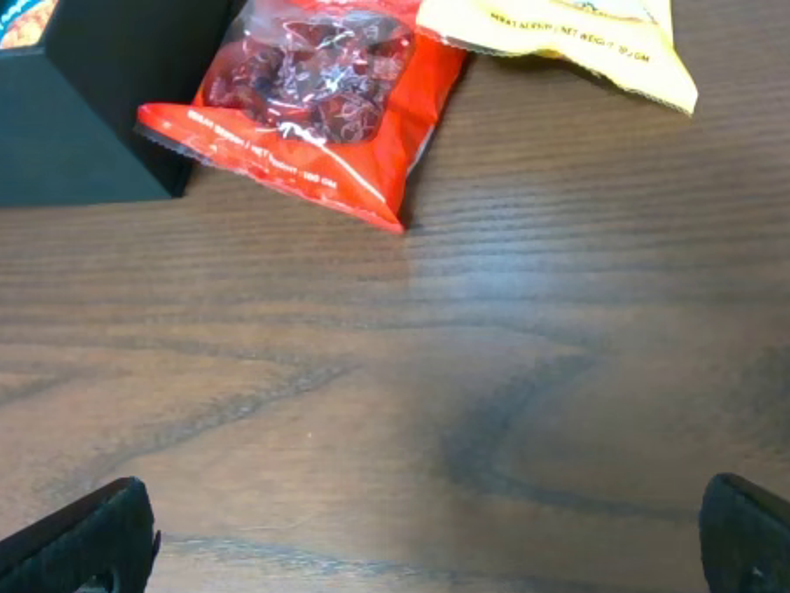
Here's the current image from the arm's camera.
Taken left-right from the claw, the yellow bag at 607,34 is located seven centimetres right.
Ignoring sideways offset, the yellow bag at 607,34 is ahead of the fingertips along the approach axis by sixteen centimetres.
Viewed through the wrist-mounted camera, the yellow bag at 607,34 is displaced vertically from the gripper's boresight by eight centimetres up.
